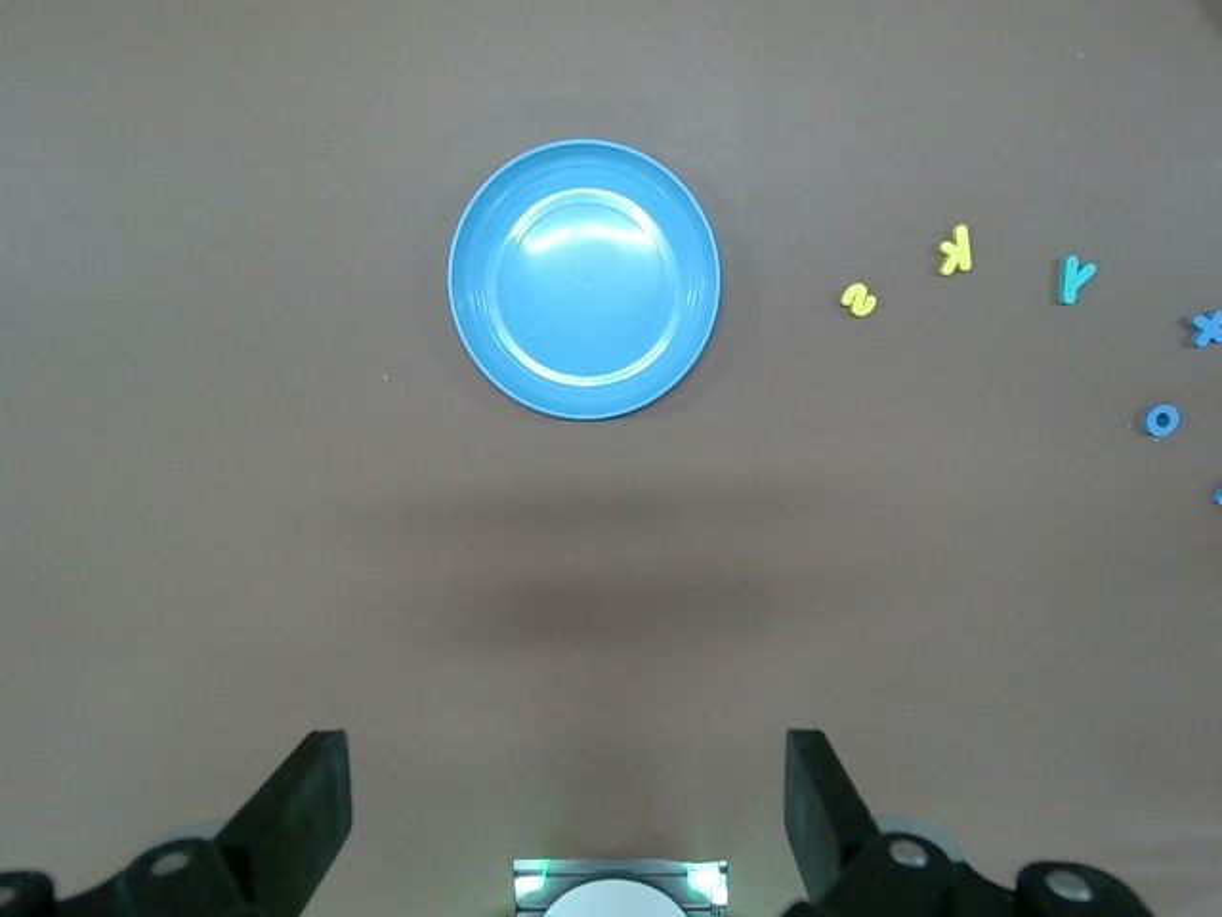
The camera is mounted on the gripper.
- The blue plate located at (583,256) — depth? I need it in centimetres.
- I'd say 54.8 centimetres.
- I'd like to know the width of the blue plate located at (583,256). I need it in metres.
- Just about 0.197 metres.
